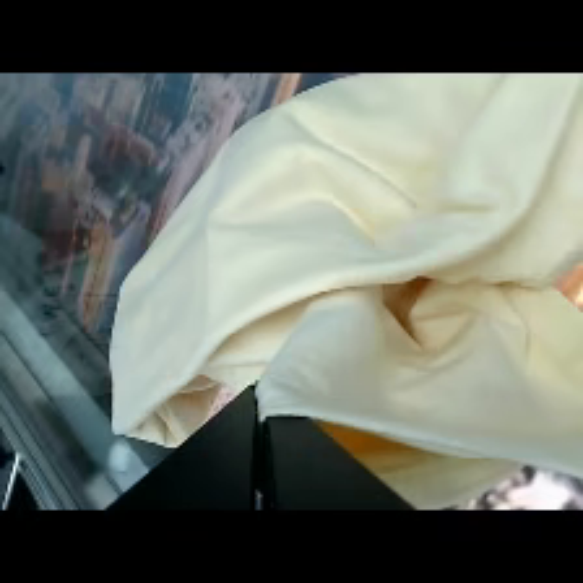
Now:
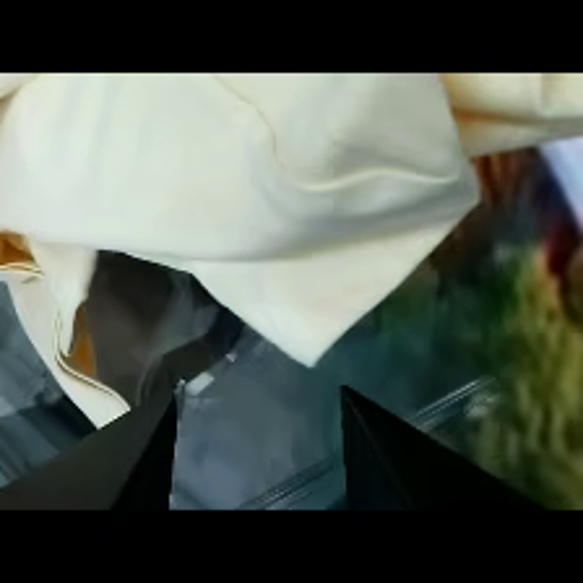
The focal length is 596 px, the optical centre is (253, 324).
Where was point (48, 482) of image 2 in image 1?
on the gripper
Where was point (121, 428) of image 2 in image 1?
on the gripper
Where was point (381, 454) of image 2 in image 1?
on the gripper
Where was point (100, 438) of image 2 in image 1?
on the gripper
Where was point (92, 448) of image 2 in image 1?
on the gripper
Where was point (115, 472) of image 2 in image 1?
on the gripper
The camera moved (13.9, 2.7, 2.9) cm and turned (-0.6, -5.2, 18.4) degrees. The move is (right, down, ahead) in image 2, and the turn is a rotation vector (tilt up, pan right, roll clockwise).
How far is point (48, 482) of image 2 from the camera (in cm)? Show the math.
In image 1: it moves with the camera, so can't triangulate
Depth by eye ~ 12.8 cm
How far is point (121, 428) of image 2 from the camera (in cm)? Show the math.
In image 1: it moves with the camera, so can't triangulate
Depth by eye ~ 15.7 cm
